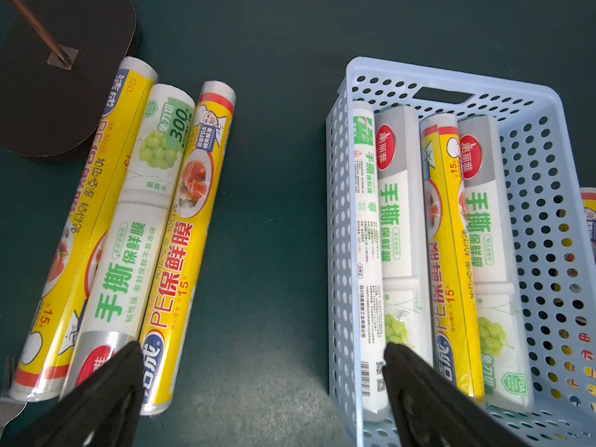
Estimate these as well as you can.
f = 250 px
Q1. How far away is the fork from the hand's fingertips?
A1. 28.8 centimetres

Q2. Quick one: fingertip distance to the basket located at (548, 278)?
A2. 35.6 centimetres

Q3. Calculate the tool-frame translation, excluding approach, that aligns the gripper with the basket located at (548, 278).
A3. right 30.7 centimetres, down 9.2 centimetres

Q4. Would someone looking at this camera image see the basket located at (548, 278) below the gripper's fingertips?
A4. no

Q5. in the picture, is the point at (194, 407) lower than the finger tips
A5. yes

